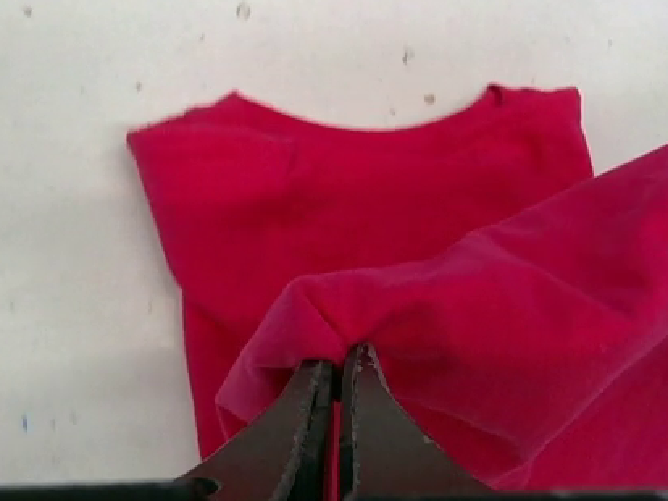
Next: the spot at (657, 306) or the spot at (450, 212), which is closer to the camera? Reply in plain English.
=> Looks like the spot at (657, 306).
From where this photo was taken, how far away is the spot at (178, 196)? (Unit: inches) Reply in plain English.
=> 11.1 in, roughly.
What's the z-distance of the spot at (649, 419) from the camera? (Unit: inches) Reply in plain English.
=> About 8.1 in.
